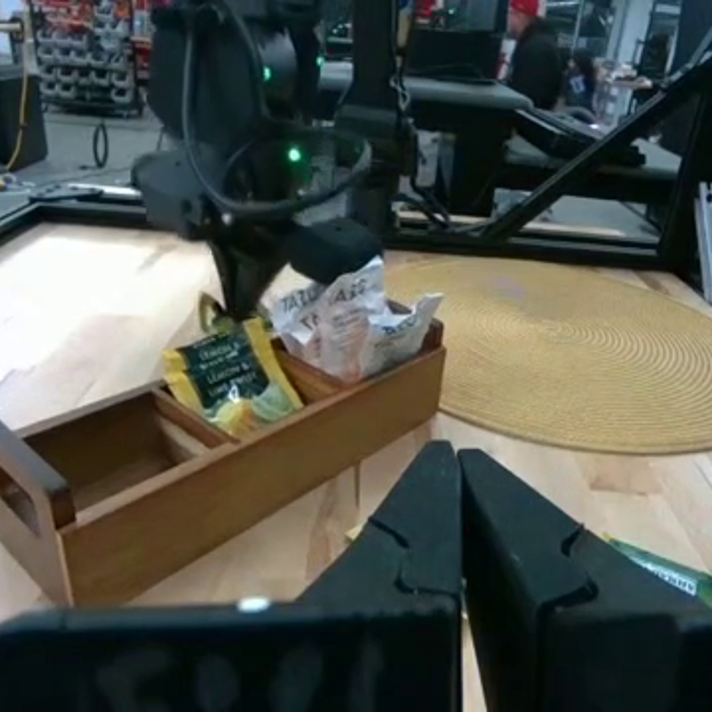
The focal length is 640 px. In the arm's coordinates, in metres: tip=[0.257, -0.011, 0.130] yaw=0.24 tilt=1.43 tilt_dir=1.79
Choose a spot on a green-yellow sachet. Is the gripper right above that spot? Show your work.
Green-yellow sachet: at (222, 370)
Where the gripper would land: below the image
Gap right in the image ≈ -0.098 m
Gap up in the image ≈ 0.214 m
Image right, in the arm's axes = (cos(yaw), sin(yaw)) = (cos(0.24), sin(0.24)) = (0.971, 0.238)
Image up, in the arm's axes = (-sin(yaw), cos(yaw)) = (-0.238, 0.971)
Move = gap right · image right + gap up · image up = -0.098 · (0.971, 0.238) + 0.214 · (-0.238, 0.971) = (-0.146, 0.184) m
Goal = tip + move = (0.257, -0.011) + (-0.146, 0.184) = (0.111, 0.173) m
Length of the move = √((-0.146)² + 0.184²) = 0.235 m
Lined up (within 0.02 m)? 0.235 ≥ 0.02, so no
